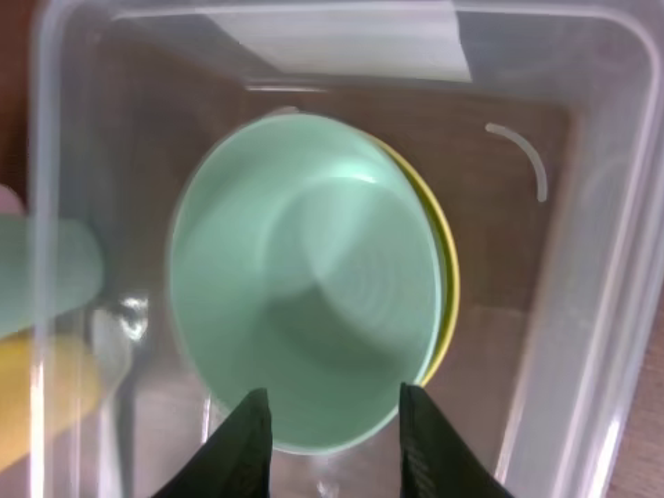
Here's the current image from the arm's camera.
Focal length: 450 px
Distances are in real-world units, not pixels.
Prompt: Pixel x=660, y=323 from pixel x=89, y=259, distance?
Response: around 12.1 in

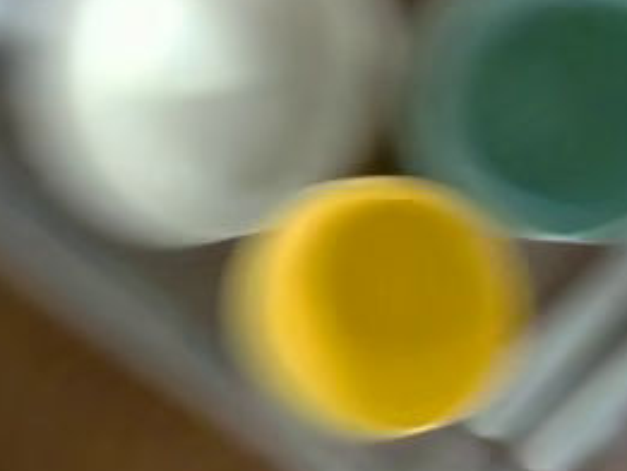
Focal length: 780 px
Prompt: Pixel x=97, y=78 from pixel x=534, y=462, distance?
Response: around 9.1 in

